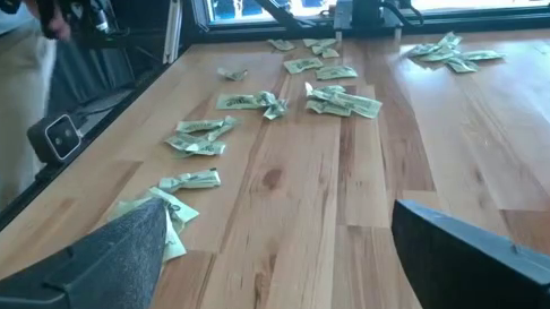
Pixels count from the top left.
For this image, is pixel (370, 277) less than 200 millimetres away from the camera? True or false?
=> false
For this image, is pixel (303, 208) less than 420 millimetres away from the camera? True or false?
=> true
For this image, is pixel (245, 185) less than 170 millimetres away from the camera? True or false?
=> false
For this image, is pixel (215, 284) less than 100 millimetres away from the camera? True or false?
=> false
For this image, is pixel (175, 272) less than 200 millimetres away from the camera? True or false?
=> false
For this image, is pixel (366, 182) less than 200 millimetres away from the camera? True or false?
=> false
